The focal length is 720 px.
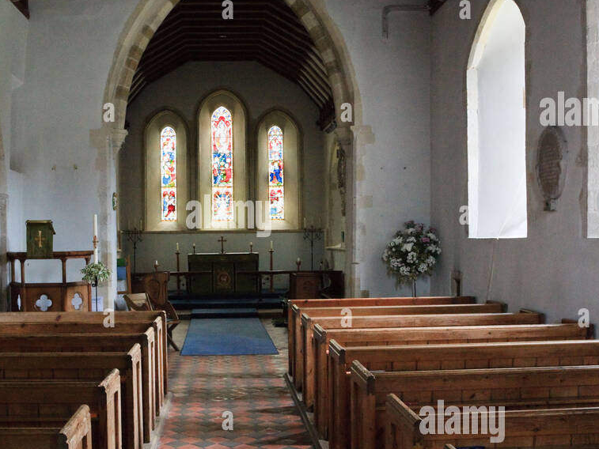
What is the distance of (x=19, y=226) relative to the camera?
8368mm

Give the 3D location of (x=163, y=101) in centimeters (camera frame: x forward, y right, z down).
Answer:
(1475, -283, -255)

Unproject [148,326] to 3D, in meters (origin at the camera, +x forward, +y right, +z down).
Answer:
(5.27, -1.13, 0.76)

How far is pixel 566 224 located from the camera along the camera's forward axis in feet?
18.3

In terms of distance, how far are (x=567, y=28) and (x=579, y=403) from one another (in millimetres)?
3346

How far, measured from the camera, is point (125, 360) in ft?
11.9

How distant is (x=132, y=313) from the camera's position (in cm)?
585

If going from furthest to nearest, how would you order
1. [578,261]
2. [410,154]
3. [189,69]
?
[189,69] → [410,154] → [578,261]

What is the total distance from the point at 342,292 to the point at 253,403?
545cm

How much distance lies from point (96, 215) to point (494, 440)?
23.0 ft

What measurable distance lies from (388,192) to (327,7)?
236 cm

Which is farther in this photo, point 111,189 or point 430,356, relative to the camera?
point 111,189

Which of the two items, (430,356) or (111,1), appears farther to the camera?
(111,1)

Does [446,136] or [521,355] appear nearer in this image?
[521,355]

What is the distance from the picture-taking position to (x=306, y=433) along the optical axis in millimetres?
4722

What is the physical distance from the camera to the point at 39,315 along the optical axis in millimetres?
5648

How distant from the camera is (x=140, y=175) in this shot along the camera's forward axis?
14.7 metres

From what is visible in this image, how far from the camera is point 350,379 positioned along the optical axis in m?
3.62

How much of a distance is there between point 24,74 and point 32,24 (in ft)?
2.06

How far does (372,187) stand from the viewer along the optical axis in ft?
29.2

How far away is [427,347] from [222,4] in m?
8.09

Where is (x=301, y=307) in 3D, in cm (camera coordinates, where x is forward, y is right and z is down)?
(644, 2, 75)

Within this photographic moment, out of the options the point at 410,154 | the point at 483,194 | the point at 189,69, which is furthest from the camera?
the point at 189,69
